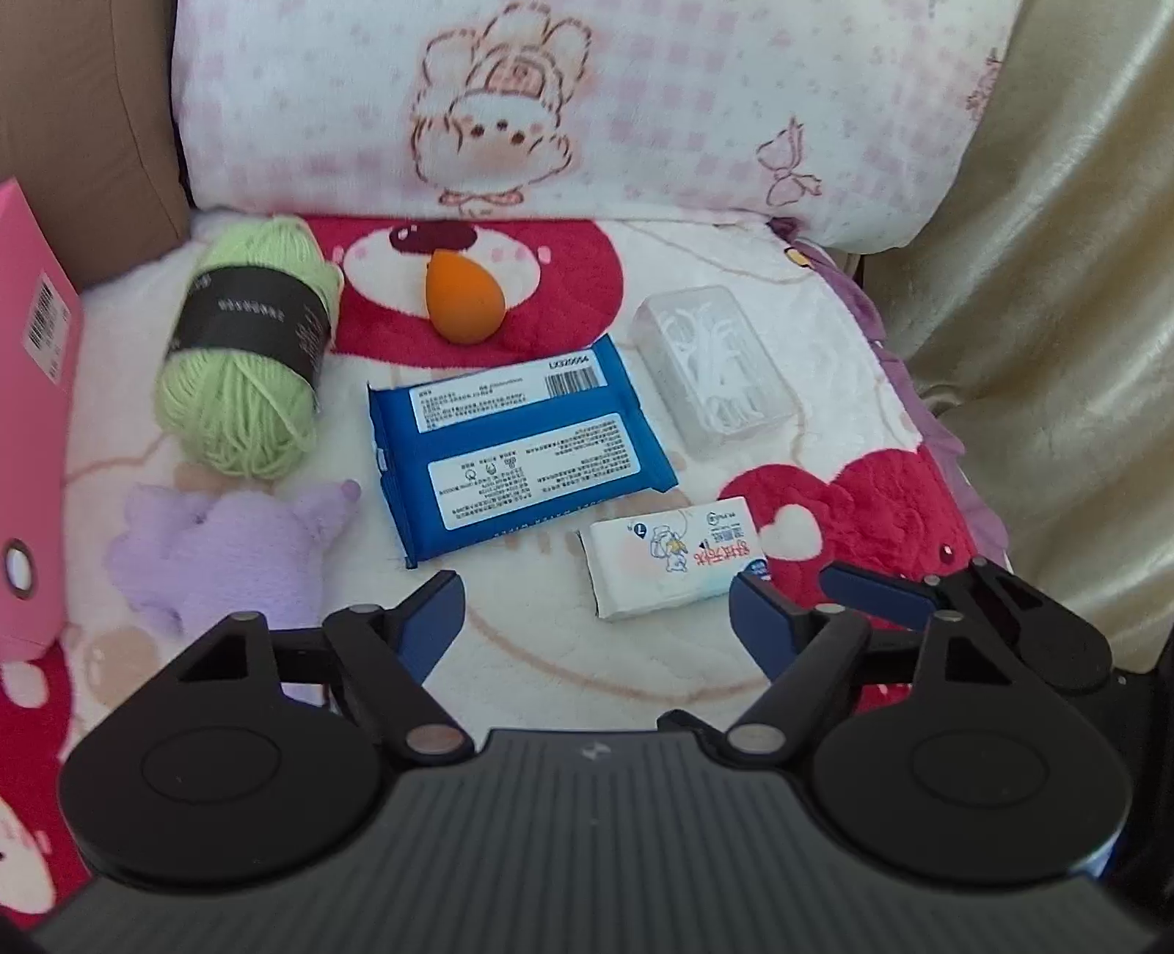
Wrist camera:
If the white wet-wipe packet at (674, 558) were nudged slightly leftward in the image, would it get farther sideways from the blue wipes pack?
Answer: no
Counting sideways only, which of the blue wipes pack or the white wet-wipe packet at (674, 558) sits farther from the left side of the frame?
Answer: the white wet-wipe packet
